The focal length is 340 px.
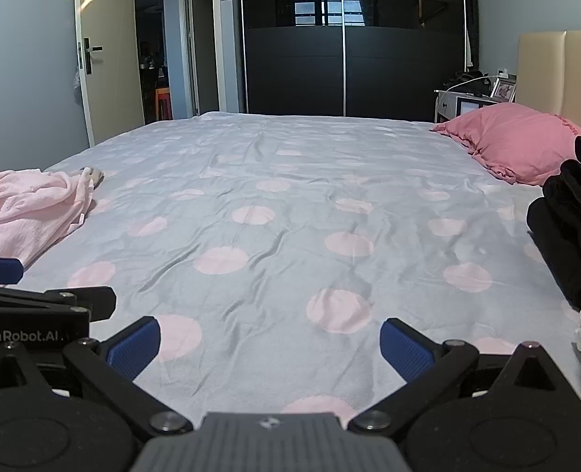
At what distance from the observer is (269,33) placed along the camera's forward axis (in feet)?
6.973

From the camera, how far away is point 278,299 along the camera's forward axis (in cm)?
37.3

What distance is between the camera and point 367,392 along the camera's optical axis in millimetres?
262

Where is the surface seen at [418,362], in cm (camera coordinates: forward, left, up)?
(10.5, -4.3, -4.2)

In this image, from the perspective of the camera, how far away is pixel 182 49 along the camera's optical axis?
3148 millimetres

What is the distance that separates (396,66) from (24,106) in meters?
2.283

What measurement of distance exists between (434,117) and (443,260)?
193.1 cm

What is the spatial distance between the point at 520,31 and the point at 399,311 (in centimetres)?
185.4

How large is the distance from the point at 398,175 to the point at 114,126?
2.097 metres

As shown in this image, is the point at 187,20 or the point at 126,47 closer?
the point at 126,47

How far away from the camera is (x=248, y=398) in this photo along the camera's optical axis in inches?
10.21

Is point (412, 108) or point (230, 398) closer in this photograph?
point (230, 398)

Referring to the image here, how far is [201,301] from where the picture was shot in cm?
36.7

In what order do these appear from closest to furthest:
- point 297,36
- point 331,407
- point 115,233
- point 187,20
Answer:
1. point 331,407
2. point 115,233
3. point 297,36
4. point 187,20

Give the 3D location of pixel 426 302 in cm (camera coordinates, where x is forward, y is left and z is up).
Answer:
(36.3, -15.1, -7.3)

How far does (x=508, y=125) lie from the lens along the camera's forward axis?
84.2cm

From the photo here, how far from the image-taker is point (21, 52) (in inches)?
50.24

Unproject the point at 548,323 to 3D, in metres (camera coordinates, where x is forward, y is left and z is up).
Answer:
(0.311, -0.299, -0.098)

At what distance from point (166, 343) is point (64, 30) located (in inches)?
87.35

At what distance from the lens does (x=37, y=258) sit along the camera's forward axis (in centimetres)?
43.9

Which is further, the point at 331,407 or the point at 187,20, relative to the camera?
the point at 187,20

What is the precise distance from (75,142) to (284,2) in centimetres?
168.3

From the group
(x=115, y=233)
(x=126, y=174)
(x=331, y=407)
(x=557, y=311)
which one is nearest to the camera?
(x=331, y=407)
